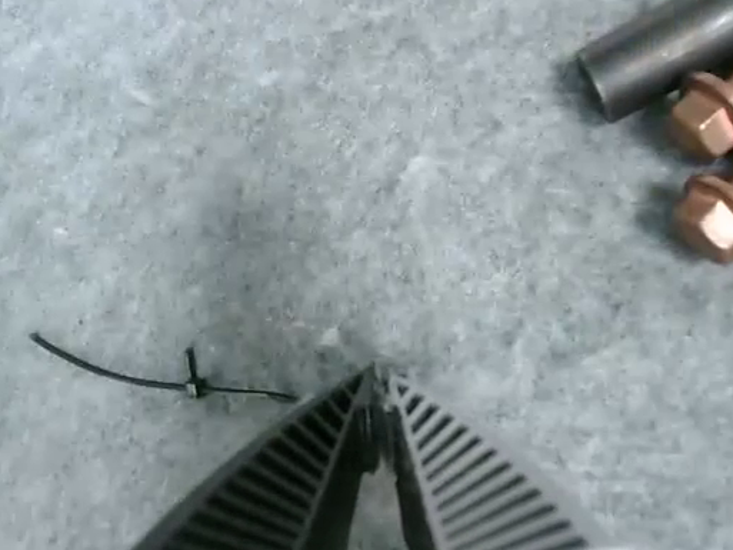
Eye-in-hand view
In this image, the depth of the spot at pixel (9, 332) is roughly 20.9 centimeters.
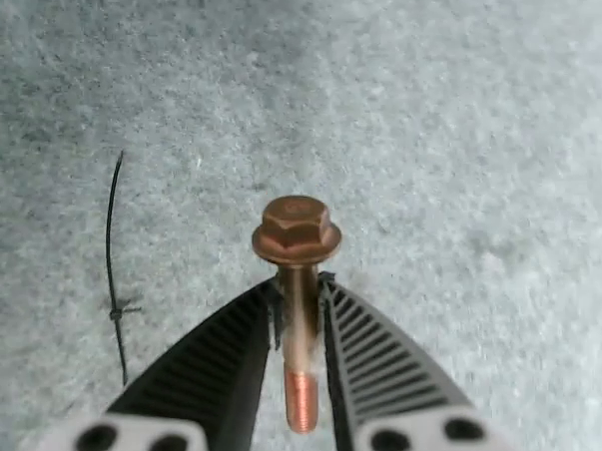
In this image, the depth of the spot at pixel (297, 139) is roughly 23.4 centimeters.
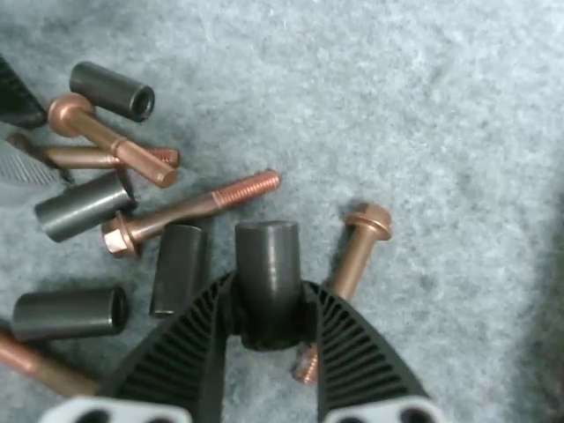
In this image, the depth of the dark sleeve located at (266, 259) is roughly 11.7 centimeters.
